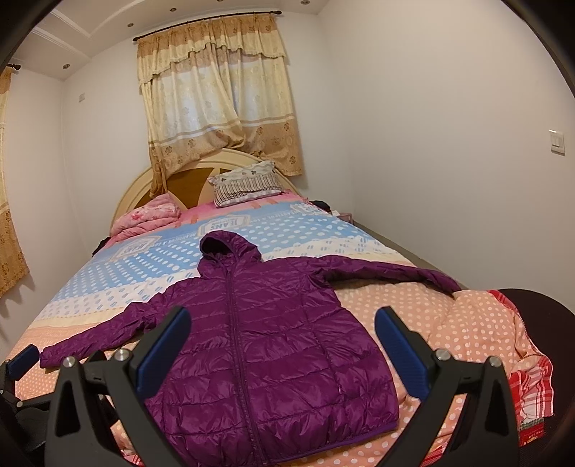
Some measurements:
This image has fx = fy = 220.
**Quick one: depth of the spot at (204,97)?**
1.61 meters.

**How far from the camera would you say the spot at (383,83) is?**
1.22 meters.

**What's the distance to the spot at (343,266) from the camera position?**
0.47 meters.

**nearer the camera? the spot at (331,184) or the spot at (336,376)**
The spot at (336,376).

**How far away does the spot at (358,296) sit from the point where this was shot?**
0.44 meters.

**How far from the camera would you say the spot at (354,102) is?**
1.67 meters.

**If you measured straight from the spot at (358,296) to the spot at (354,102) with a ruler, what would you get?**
1.98 meters.

